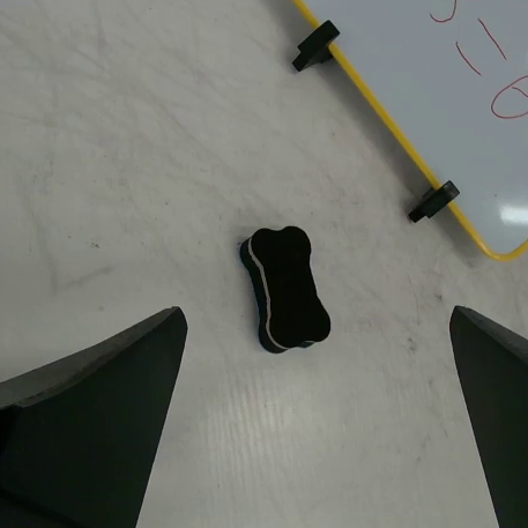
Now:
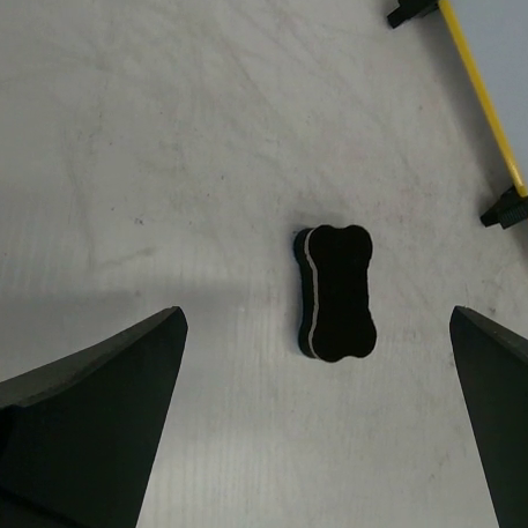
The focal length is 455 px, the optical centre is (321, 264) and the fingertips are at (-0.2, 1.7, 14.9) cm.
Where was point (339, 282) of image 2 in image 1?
[285, 275]
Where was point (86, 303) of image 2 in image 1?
[53, 319]
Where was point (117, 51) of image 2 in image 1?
[61, 112]
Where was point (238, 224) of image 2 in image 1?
[186, 241]
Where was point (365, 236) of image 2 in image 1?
[302, 234]
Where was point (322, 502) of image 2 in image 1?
[312, 495]
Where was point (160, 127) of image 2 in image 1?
[105, 167]
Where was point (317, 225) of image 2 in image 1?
[256, 230]
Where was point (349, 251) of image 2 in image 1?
[289, 248]
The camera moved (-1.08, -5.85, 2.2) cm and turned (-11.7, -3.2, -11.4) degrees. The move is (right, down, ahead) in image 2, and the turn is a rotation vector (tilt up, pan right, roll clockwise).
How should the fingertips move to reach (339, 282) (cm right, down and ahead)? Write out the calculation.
Same point in image 1: (285, 275)
Lens distortion: small
Without the rotation = (285, 275) rotated by (11.7, 3.2, 11.4) degrees = (318, 177)
Shift in y = 177 − 282 = -105 px
Pixels from centre = 177 − 264 = -87 px
Depth = (focal length × move down − pixels from centre × move ahead) / shift = (455 × (-5.85) − (-87) × 2.2) / (-105) = (-2661.75 − (-191.4)) / (-105) = -2470.35 / (-105) = 23.5 cm
Right of the camera = (x − centre x) × depth / focal length = (339 − 321) × 23.5 / 455 = 0.9 cm
Down from the camera = (y − centre y) × depth / focal length = (282 − 264) × 23.5 / 455 = 0.9 cm
Offset = (right, down, depth) − fingertips = (0.9, 0.9, 23.5) − (-0.2, 1.7, 14.9) = (1.1, -0.8, 8.6) cm
Would closing now pinch that exact spot? no
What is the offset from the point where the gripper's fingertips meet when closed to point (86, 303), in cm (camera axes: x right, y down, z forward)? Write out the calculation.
Same point in image 1: (53, 319)
Lens distortion: small
Without the rotation = (53, 319) rotated by (11.7, 3.2, 11.4) degrees = (88, 176)
Shift in y = 176 − 303 = -127 px
Pixels from centre = 176 − 264 = -88 px
Depth = (focal length × move down − pixels from centre × move ahead) / shift = (455 × (-5.85) − (-88) × 2.2) / (-127) = (-2661.75 − (-193.6)) / (-127) = -2468.15 / (-127) = 19.4 cm
Right of the camera = (x − centre x) × depth / focal length = (86 − 321) × 19.4 / 455 = -10.0 cm
Down from the camera = (y − centre y) × depth / focal length = (303 − 264) × 19.4 / 455 = 1.7 cm
Offset = (right, down, depth) − fingertips = (-10.0, 1.7, 19.4) − (-0.2, 1.7, 14.9) = (-9.8, 0.0, 4.5) cm
Would closing now pinch that exact spot? no
